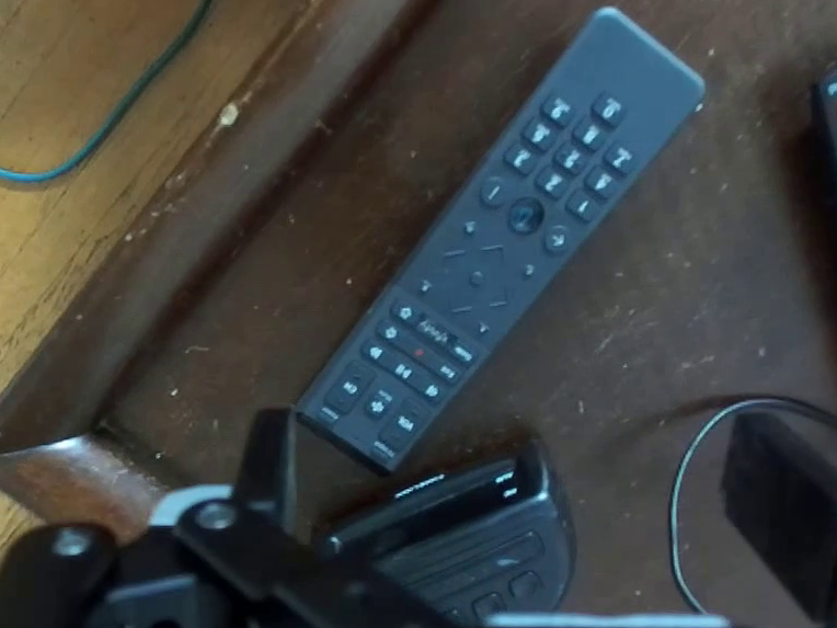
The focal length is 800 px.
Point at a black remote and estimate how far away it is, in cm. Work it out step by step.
Location: (492, 244)
Edge pixels: (335, 443), (660, 43)
Span in the image = sqrt((660 - 335)^2 + (443 - 43)^2) = 515 px
Real span ≈ 17.5 cm
Depth = focal length * real span / span in the image = 800 * 17.5 / 515 = 27.2 cm
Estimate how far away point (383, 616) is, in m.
0.09
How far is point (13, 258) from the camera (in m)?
0.98
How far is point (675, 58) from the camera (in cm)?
25.7
